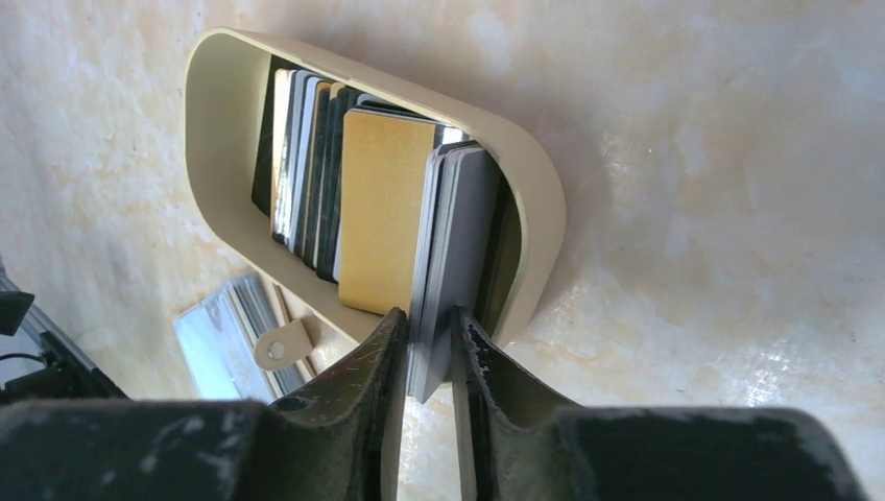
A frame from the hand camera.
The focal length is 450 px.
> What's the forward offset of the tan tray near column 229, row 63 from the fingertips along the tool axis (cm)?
about 13.1 cm
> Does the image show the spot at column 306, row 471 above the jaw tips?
no
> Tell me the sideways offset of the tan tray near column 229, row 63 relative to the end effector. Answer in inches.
left: 3.9 in
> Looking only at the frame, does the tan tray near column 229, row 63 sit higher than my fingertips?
yes
